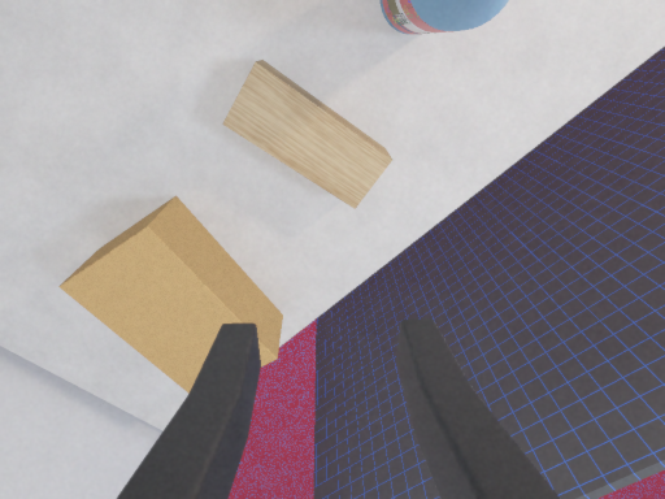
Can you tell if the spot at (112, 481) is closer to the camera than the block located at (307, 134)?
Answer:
No.
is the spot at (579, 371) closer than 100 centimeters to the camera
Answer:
Yes.
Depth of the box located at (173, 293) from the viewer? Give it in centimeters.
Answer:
37.3 centimeters.
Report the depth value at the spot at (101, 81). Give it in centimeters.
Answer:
35.0 centimeters.
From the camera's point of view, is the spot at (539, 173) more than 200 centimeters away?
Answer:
No.
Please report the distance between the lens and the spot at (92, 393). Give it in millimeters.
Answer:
548 millimeters.
